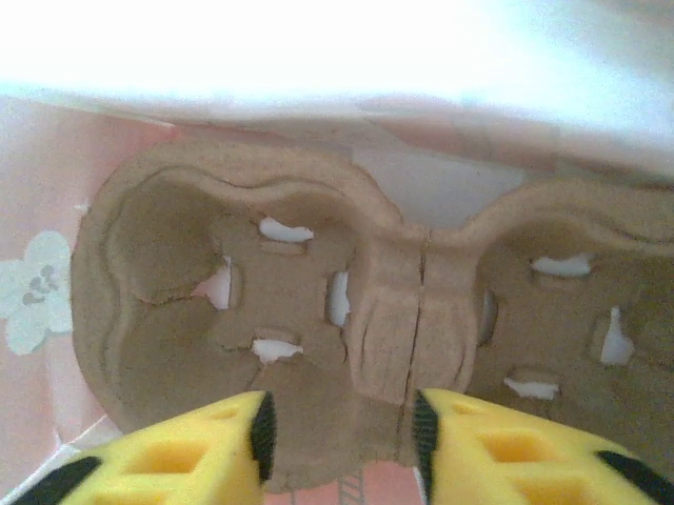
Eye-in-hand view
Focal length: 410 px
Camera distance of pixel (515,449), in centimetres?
7.1
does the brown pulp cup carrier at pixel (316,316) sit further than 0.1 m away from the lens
Yes.
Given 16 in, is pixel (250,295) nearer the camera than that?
Yes.
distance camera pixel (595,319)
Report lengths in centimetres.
16.2
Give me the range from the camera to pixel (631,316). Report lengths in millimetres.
157
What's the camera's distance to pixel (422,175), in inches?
6.5
